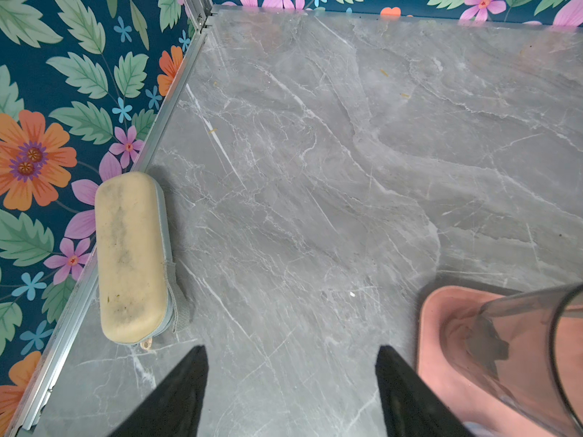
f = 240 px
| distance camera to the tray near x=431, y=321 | 24.4 cm |
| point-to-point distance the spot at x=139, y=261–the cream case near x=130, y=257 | 1.2 cm |
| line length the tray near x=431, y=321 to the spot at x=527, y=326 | 12.4 cm |
